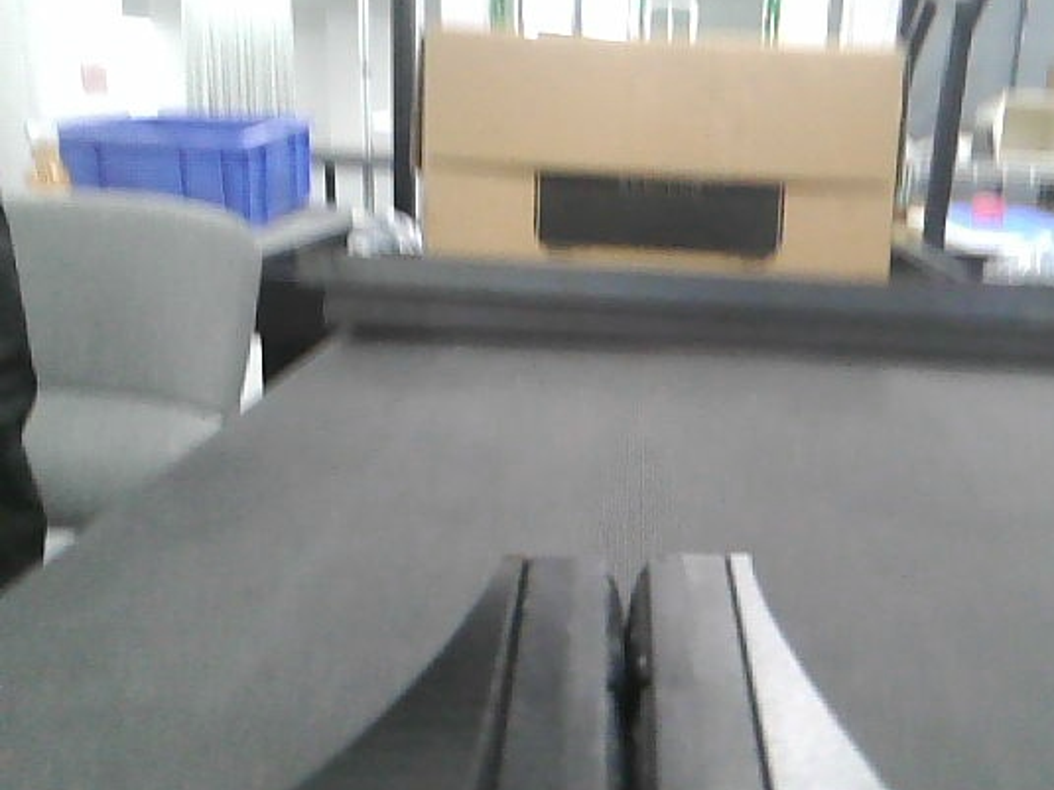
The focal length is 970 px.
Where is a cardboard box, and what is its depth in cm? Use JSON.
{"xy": [724, 158], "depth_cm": 94.5}
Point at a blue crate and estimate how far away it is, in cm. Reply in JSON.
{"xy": [243, 164], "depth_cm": 152.7}
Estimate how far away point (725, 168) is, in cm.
94.6
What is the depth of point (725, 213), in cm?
95.5
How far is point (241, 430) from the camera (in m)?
0.705
